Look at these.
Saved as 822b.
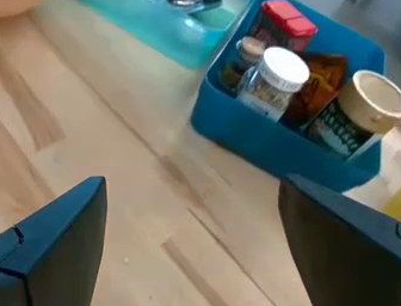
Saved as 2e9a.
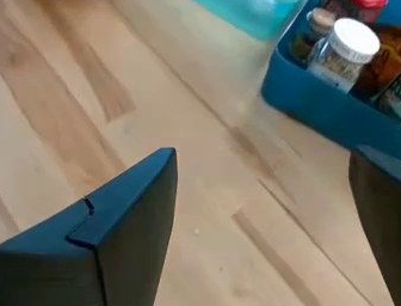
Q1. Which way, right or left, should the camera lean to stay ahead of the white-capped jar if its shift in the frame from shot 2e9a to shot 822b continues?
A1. left

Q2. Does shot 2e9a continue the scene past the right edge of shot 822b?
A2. no

